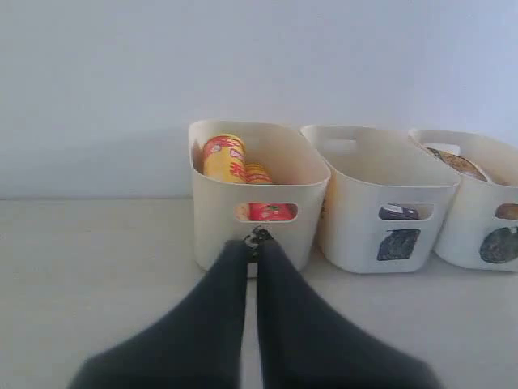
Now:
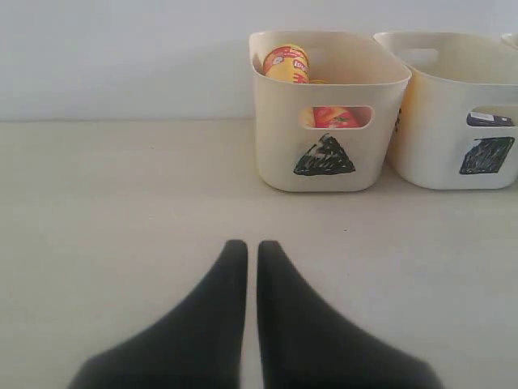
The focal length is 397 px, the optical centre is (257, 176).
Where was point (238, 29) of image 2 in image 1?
[179, 119]
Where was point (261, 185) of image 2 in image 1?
[197, 271]
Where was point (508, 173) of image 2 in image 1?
[418, 259]
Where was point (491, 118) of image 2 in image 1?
[400, 210]
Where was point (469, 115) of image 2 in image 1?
[382, 208]
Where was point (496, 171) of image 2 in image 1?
[408, 257]
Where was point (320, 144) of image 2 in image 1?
[253, 235]
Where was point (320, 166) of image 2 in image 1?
[254, 255]
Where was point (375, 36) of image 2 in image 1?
[302, 129]
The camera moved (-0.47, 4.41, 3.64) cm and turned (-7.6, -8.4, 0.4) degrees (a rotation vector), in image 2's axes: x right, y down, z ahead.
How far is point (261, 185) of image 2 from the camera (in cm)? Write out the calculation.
Match in image 1: (197, 271)
Lens distortion: small
With the camera's turn undone = (197, 271) rotated by (7.6, 8.4, -0.4) degrees = (257, 216)
Disparity in y = 216 − 185 = 31 px
Pixels from centre = 216 − 176 = 40 px
Depth = (focal length × move down − pixels from centre × move ahead) / disparity = (397 × 4.41 − 40 × 3.64) / 31 = (1750.77 − 145.6) / 31 = 1605.17 / 31 = 51.8 cm
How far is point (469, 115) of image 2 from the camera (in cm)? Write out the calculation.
Match in image 1: (382, 208)
Lens distortion: small
With the camera's turn undone = (382, 208) rotated by (7.6, 8.4, -0.4) degrees = (449, 154)
Disparity in y = 154 − 115 = 39 px
Pixels from centre = 154 − 176 = -22 px
Depth = (focal length × move down − pixels from centre × move ahead) / disparity = (397 × 4.41 − (-22) × 3.64) / 39 = (1750.77 − (-80.08)) / 39 = 1830.85 / 39 = 46.9 cm
